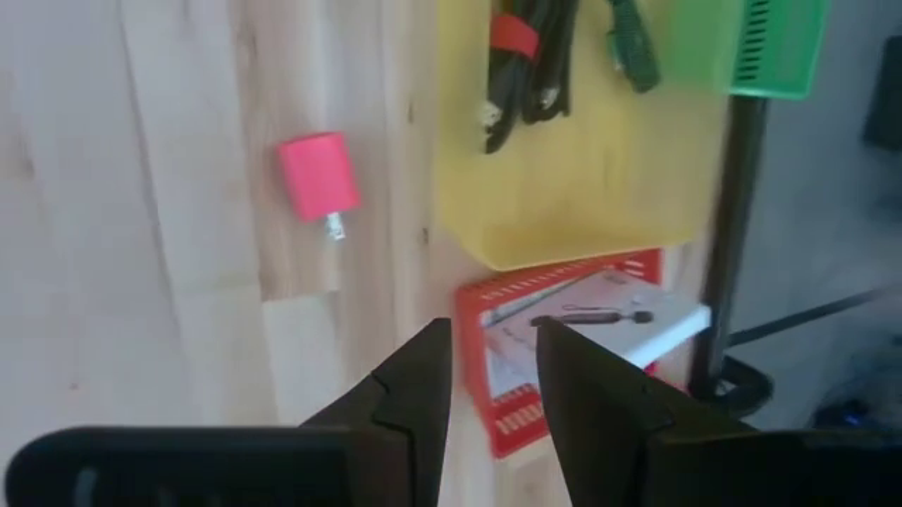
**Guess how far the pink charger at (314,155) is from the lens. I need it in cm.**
22.5 cm.

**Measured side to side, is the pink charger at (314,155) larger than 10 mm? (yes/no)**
Yes.

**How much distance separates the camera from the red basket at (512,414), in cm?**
33.0 cm.

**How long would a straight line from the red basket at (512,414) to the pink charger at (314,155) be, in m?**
0.224 m.

